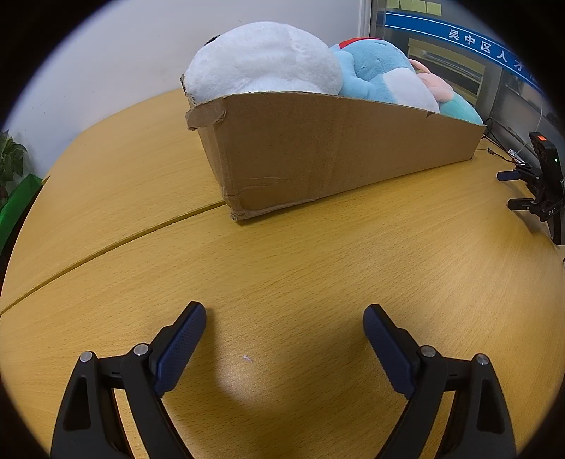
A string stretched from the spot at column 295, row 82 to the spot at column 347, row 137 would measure 7cm.
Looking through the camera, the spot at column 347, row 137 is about 14cm away.
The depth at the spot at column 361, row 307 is 13cm.
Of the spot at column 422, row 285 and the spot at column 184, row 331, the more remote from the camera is the spot at column 422, row 285.
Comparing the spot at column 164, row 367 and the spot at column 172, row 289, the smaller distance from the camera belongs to the spot at column 164, row 367.
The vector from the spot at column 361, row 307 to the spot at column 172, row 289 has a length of 13cm.
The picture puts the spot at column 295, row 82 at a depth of 14cm.
